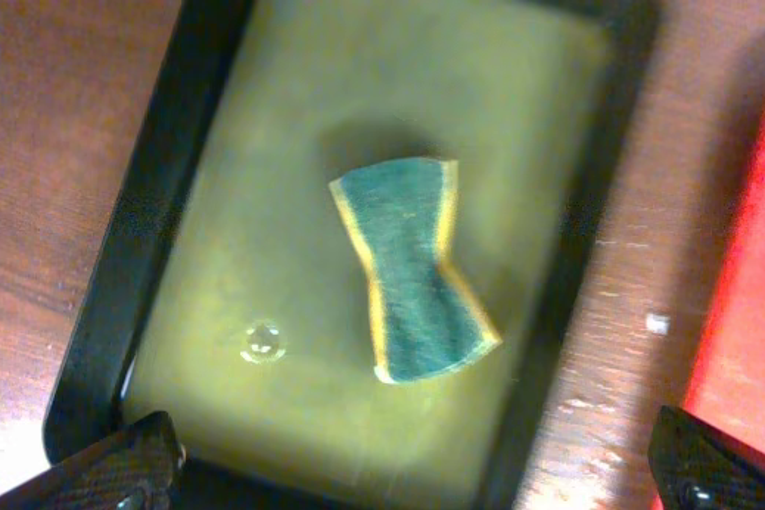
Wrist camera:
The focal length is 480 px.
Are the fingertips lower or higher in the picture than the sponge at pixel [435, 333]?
Lower
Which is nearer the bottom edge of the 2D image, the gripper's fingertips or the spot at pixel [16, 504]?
The spot at pixel [16, 504]
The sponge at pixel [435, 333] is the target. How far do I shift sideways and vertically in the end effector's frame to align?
Right: 0.8 centimeters, down: 3.9 centimeters
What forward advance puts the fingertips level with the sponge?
9.4 centimeters
